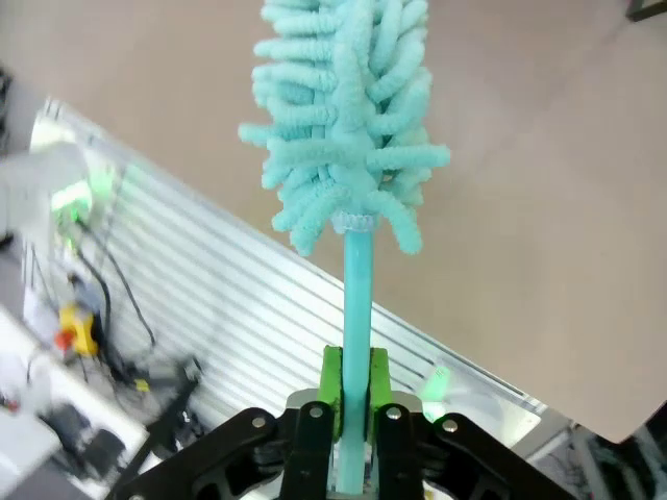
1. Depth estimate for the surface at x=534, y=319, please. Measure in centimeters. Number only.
33.7
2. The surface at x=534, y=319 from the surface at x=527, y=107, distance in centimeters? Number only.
20.1
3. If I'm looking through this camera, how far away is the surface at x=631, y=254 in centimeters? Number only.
28.3
